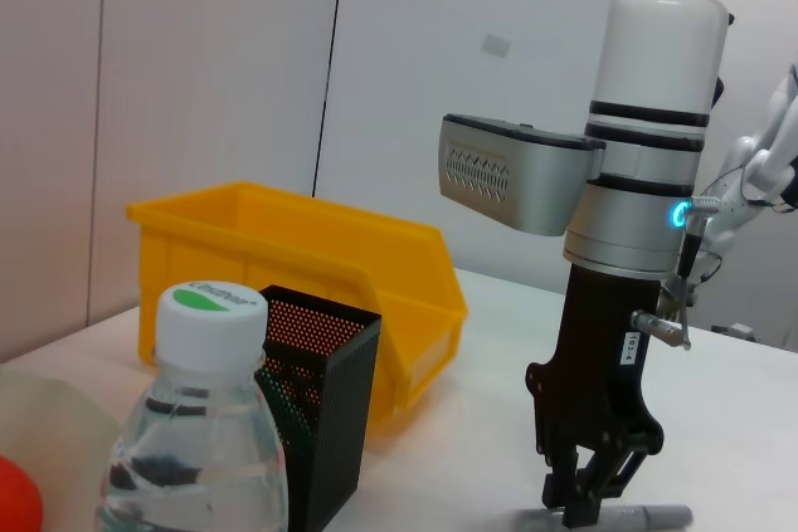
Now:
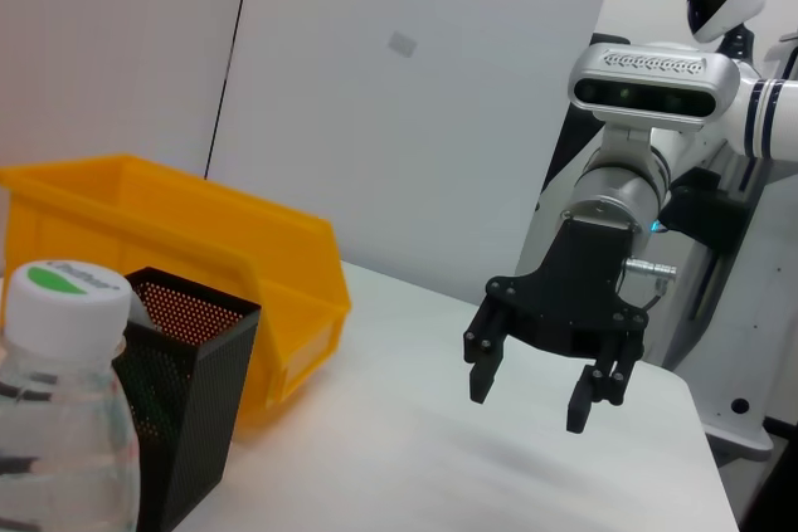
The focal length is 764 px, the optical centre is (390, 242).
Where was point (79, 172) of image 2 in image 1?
[200, 201]
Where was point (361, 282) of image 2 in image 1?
[476, 287]
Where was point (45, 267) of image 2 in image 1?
[188, 288]
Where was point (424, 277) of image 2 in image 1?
[538, 277]
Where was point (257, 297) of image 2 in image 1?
[376, 307]
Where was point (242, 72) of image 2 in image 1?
[340, 90]
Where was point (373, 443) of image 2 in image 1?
[502, 446]
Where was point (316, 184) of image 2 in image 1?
[420, 192]
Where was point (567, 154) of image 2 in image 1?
hidden
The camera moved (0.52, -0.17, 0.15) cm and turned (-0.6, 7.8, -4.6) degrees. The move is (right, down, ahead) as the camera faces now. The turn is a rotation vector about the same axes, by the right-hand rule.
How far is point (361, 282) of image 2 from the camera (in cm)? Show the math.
In image 1: (476, 287)
Lens distortion: small
Corrected for the turn = (476, 287) rotated by (0.6, -7.8, 4.6) degrees = (368, 281)
Shift in x = 368 - 361 = 7 px, too small to triangulate
Estimated depth ≈ 85.8 cm
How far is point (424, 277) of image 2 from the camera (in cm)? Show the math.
In image 1: (538, 277)
Lens distortion: small
Corrected for the turn = (538, 277) rotated by (0.6, -7.8, 4.6) degrees = (429, 276)
Shift in x = 429 - 424 = 5 px, too small to triangulate
Estimated depth ≈ 93.1 cm
